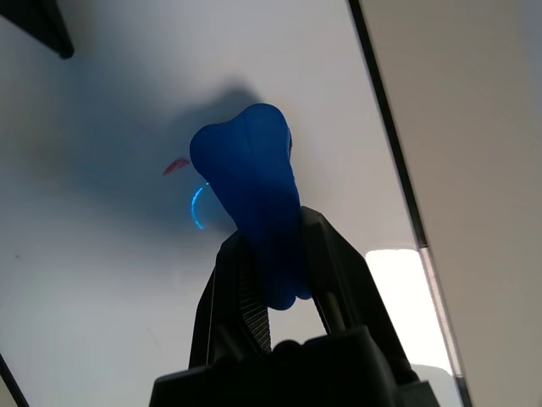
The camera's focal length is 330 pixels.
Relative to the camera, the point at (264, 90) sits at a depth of 15.1 centimeters.
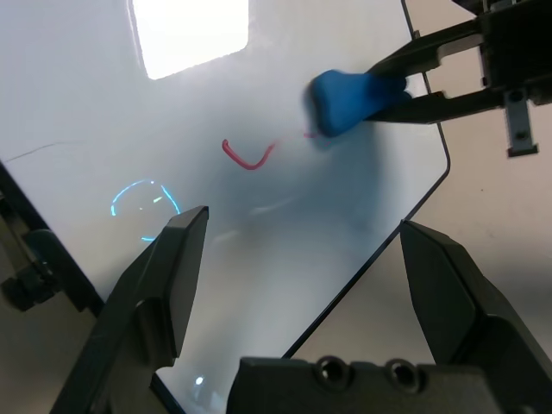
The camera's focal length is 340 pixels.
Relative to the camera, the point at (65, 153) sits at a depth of 13.4 centimeters.
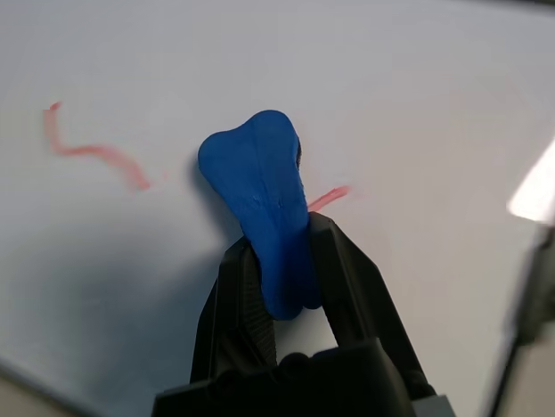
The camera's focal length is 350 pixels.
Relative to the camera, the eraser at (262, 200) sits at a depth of 12.7 centimeters.
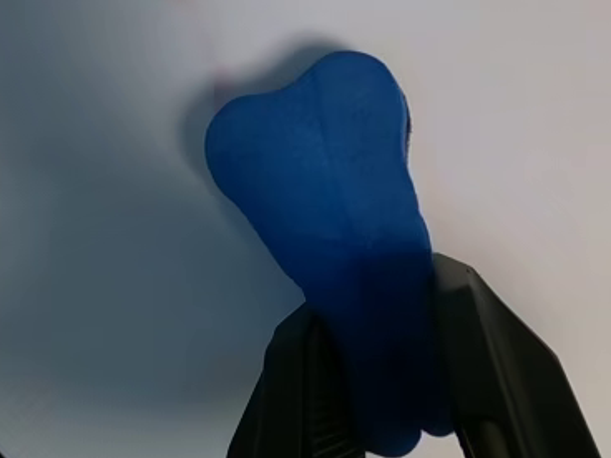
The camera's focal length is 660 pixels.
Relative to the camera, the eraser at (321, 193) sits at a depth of 12.3 centimeters.
